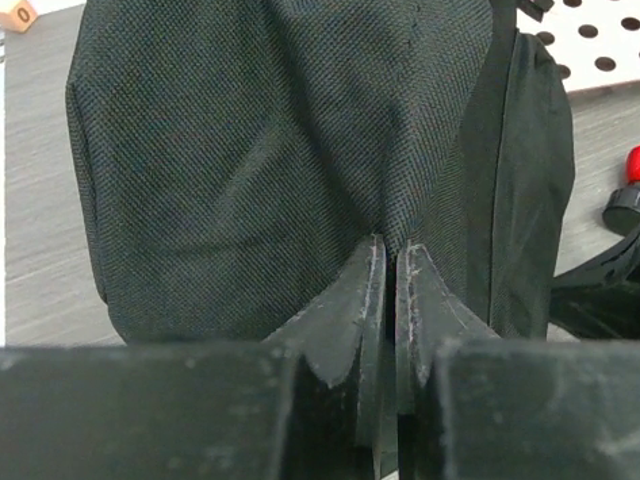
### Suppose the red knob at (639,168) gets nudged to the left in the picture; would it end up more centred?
yes

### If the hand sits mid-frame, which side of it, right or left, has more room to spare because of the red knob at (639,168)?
left

